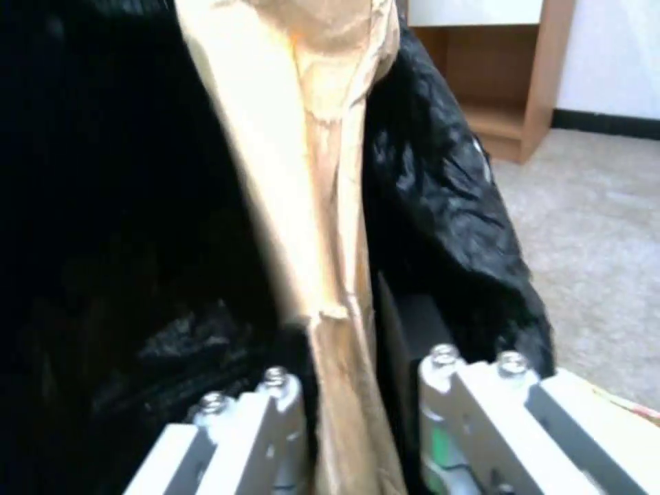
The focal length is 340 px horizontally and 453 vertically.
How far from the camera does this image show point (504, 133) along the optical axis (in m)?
0.95

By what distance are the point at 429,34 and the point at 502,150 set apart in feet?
1.30

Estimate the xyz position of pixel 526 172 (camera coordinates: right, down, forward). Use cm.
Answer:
(54.8, -14.8, 93.5)

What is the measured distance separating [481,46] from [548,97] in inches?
10.53

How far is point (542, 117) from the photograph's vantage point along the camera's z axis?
1020 millimetres

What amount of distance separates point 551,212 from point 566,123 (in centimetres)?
48.5

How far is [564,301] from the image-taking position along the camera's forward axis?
56.5cm

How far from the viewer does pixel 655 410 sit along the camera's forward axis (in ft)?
1.37

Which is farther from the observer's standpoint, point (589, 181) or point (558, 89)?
point (558, 89)

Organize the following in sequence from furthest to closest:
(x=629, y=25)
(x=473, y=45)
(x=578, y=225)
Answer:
(x=473, y=45)
(x=629, y=25)
(x=578, y=225)

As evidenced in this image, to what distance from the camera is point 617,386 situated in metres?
0.44

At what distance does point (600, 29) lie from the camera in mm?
971

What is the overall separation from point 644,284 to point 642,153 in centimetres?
55.0

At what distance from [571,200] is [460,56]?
0.61 metres

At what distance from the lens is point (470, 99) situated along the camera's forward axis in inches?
48.49

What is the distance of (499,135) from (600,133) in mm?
380

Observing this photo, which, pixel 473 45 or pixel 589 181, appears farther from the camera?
pixel 473 45

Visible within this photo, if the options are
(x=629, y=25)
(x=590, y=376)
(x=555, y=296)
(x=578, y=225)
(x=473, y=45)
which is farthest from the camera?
(x=473, y=45)

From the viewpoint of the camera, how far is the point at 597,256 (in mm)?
642

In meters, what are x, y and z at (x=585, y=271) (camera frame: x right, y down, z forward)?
(0.469, 0.040, 0.613)

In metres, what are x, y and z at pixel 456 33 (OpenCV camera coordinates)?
(0.458, -0.565, 1.206)

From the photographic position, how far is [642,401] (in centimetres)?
42.5

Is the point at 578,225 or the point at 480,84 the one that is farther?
the point at 480,84
